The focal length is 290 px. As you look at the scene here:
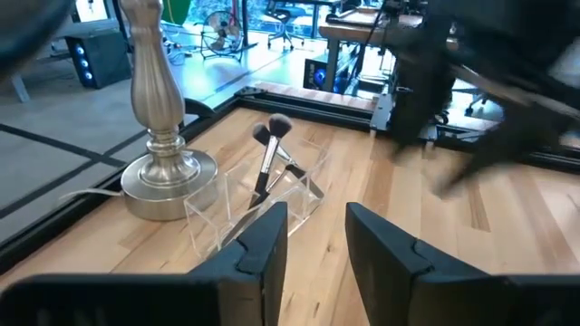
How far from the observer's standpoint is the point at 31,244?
0.32 metres

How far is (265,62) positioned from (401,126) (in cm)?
400.3

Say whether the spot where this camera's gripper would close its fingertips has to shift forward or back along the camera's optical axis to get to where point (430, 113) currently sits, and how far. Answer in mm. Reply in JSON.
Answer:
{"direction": "forward", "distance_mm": 122}

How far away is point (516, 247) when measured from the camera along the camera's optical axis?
1.181 feet

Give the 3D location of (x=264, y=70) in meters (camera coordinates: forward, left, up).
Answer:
(3.706, 0.352, 1.212)

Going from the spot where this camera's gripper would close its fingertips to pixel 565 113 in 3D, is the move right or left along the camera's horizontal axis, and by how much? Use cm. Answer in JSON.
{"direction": "right", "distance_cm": 13.9}

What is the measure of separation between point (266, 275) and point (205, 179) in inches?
13.70

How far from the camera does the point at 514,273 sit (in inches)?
12.94

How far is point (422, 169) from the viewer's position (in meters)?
0.50

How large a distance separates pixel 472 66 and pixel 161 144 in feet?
1.09

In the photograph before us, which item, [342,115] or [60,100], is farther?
[60,100]

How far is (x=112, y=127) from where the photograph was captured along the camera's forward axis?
2.37 m

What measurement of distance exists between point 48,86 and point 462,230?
12.820 ft

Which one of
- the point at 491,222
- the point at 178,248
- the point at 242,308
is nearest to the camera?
the point at 242,308

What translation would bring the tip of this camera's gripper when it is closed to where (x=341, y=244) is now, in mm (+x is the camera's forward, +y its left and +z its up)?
(242, -49, -76)

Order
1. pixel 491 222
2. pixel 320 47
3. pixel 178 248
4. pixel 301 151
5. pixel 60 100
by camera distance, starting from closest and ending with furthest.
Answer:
pixel 178 248 < pixel 491 222 < pixel 301 151 < pixel 60 100 < pixel 320 47

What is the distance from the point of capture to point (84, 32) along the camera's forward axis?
113.40 inches

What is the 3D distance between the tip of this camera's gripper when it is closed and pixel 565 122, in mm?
154

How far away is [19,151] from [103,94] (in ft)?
3.56

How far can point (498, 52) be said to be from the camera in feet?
0.58

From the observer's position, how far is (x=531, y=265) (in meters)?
0.34

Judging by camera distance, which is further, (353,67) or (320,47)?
(320,47)

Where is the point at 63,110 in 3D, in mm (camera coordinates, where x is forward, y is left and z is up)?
(2557, 2011, 486)

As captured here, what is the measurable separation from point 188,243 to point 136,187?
0.336ft

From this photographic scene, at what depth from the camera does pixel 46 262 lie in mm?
312

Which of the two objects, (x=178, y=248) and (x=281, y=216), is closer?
(x=281, y=216)

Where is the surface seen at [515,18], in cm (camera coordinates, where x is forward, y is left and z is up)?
(14.8, -11.4, 7.5)
